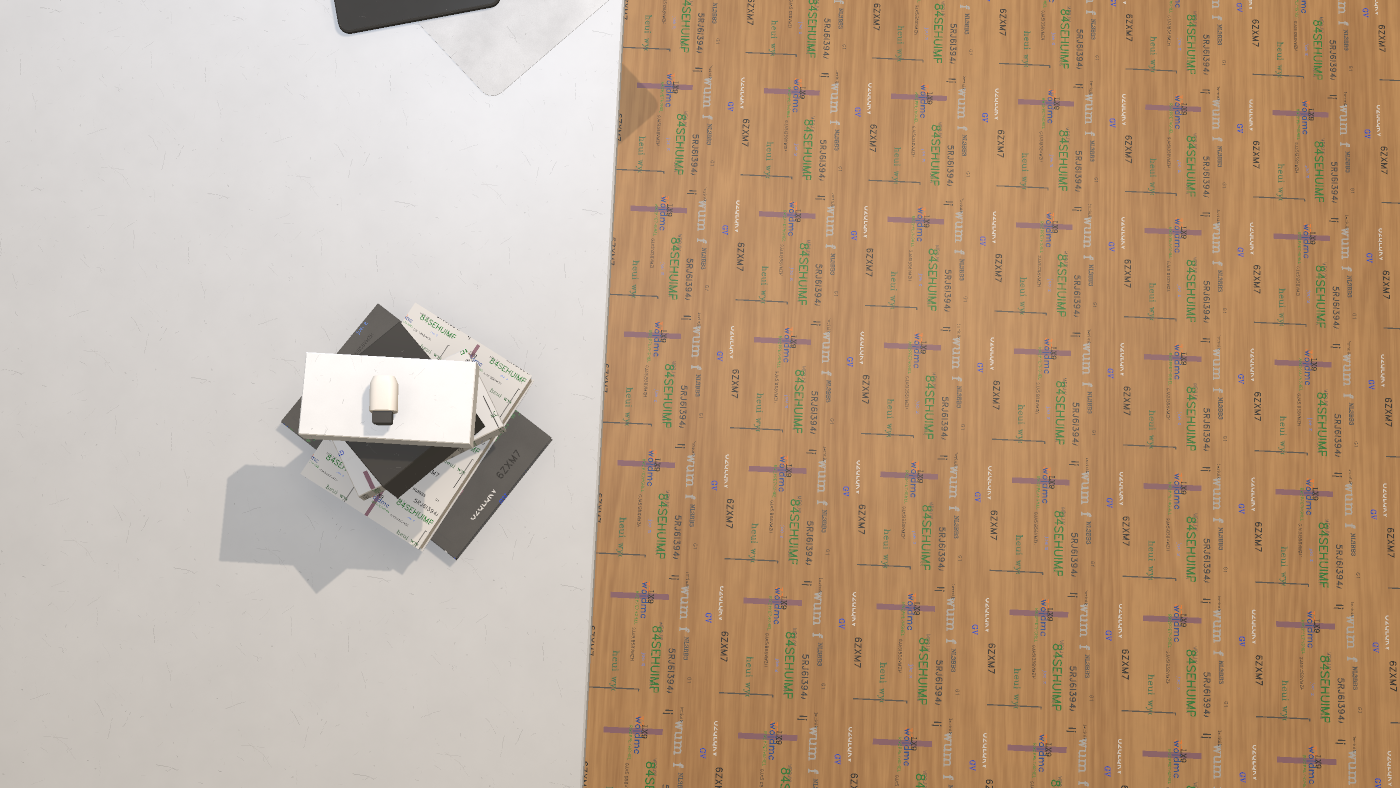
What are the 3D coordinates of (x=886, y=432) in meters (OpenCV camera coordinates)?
(0.249, 0.051, 2.572)

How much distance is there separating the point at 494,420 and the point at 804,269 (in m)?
0.960

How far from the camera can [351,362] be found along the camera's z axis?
162.4cm

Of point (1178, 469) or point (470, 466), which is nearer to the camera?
point (470, 466)

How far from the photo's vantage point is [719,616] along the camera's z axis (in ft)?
8.298

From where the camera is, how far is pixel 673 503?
2.555 meters

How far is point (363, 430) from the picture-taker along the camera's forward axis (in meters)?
1.614

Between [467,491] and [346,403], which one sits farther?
[467,491]

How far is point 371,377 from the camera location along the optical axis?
63.84 inches

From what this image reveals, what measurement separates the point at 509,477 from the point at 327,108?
403mm

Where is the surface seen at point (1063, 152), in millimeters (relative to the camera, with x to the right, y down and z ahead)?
(499, -331, 2639)

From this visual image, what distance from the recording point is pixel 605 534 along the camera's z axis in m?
2.547

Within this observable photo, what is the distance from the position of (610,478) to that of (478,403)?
840mm

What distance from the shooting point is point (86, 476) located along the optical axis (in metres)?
1.788

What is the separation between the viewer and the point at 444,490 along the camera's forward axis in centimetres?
174.7

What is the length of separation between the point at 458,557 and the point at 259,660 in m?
0.203

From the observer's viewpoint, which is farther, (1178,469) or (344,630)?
(1178,469)

